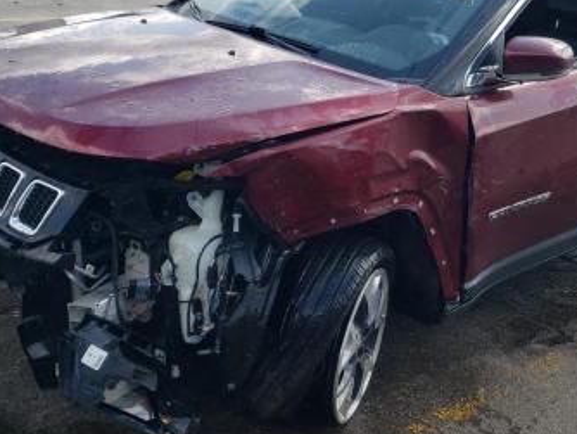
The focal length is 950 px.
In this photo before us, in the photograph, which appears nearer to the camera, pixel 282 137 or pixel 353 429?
pixel 282 137

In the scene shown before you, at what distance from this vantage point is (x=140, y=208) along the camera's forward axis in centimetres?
274

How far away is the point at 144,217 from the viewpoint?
2.73 meters

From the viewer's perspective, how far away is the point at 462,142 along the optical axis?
330 centimetres

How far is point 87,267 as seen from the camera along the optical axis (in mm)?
2810

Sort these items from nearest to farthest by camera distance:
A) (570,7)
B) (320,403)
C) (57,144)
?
1. (57,144)
2. (320,403)
3. (570,7)

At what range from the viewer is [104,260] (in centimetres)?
283

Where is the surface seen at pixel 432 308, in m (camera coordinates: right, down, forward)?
(0.54, 0.34, 3.51)

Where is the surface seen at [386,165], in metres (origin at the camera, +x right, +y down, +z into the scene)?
(0.32, -0.17, 3.06)

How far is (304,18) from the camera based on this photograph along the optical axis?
3.85 meters

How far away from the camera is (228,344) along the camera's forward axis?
2.84 metres

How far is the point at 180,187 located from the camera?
8.79 feet

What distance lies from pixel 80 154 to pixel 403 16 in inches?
61.8

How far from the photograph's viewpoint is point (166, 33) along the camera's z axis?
3.68 m

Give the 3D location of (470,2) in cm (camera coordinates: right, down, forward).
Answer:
(70, -83, 360)

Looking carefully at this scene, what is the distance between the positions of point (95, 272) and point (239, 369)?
521mm

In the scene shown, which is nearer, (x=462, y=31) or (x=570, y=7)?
(x=462, y=31)

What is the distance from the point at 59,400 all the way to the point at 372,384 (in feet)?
3.87

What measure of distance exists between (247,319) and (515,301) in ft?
7.05

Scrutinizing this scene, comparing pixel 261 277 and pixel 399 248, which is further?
pixel 399 248

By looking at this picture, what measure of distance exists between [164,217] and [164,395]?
1.79 ft

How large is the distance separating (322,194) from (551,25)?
1896mm

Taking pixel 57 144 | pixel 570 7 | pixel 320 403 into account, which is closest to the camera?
pixel 57 144
